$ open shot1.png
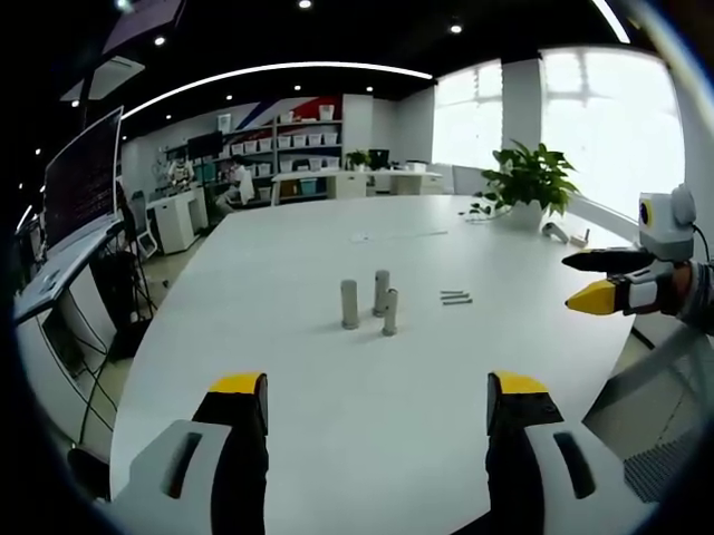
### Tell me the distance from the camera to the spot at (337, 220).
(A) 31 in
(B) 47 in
A

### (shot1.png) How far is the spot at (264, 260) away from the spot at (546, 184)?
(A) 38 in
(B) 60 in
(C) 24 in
A

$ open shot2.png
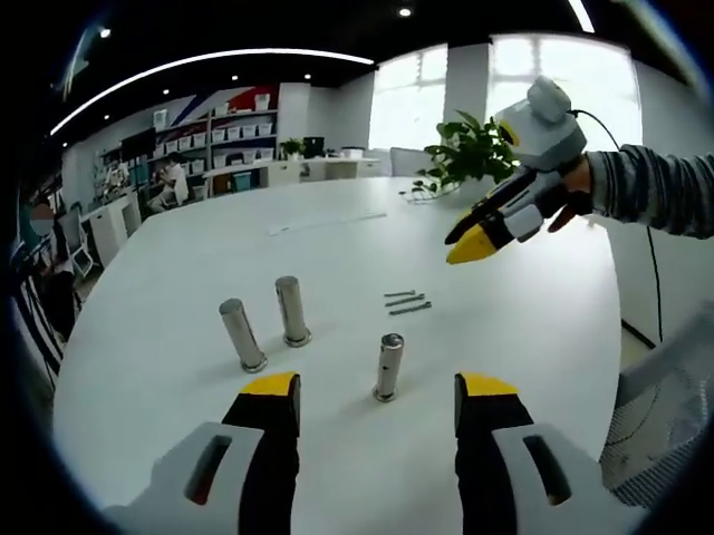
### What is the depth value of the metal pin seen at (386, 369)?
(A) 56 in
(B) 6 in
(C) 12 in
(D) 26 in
B

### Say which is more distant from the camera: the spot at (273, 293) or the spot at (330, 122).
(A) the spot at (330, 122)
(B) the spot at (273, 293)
A

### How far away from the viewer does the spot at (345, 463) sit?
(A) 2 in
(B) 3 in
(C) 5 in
C

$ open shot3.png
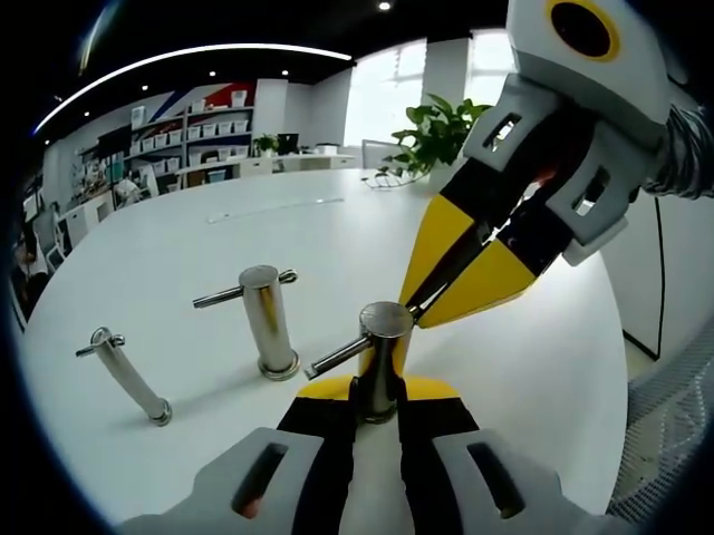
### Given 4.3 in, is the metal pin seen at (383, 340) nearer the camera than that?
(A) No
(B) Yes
B

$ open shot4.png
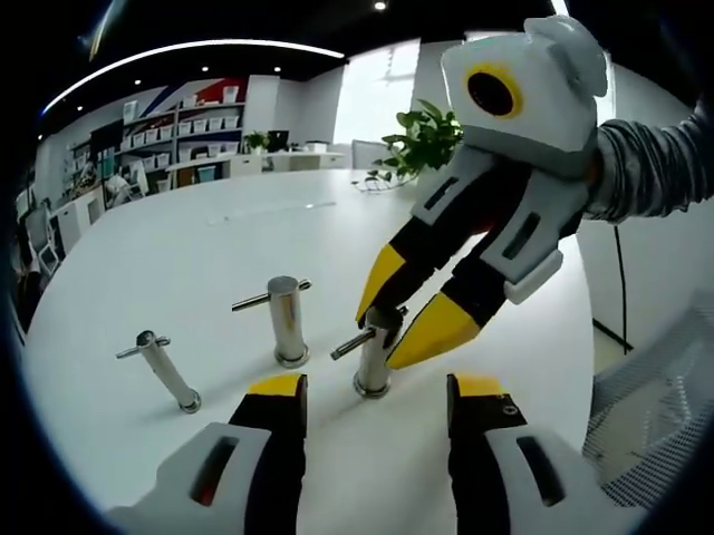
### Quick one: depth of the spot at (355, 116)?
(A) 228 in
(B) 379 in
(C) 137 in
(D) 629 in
C

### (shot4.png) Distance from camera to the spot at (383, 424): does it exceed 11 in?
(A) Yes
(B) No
B

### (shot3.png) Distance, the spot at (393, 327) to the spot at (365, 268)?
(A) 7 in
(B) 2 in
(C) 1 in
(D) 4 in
A

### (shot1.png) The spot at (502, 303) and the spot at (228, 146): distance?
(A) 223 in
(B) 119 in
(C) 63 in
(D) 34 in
A

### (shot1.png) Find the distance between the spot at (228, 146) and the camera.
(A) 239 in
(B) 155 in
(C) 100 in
B

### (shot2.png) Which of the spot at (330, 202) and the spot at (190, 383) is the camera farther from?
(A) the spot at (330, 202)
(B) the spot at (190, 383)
A

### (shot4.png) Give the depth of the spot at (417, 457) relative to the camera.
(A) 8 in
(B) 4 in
B

